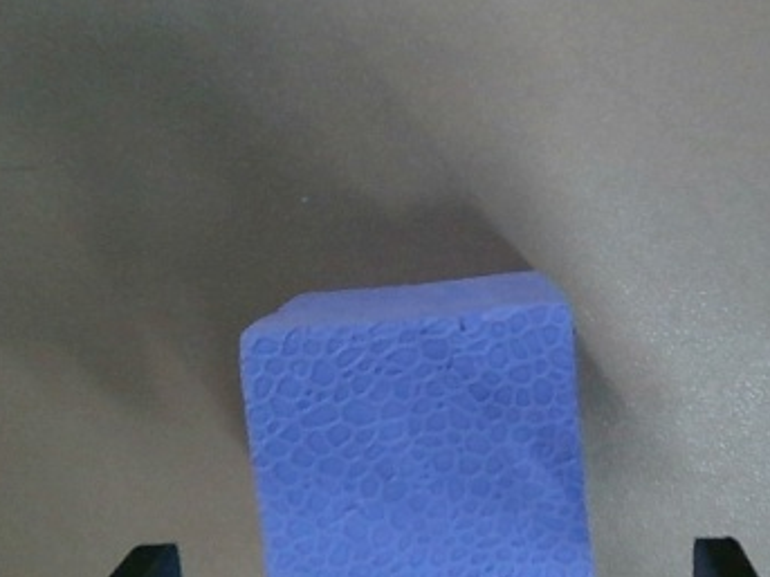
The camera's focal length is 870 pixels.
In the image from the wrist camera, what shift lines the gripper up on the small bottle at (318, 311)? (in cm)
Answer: I don't see the small bottle anywhere in the frame.
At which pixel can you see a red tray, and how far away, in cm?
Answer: I don't see any red tray in this image.
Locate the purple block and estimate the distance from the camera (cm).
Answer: (420, 461), 15.7 cm
